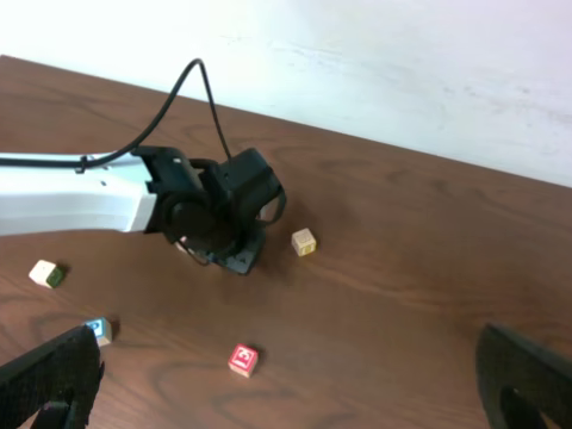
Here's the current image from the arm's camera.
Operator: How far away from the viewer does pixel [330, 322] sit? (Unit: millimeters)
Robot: about 591 mm
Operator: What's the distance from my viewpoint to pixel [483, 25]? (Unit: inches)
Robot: about 24.5 in
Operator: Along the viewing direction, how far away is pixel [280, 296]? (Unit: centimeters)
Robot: about 61.5 cm
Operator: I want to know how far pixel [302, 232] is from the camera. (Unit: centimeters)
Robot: about 65.0 cm
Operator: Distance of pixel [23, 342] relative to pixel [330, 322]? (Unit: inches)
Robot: about 18.1 in
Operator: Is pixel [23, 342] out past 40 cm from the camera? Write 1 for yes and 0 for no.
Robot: 1
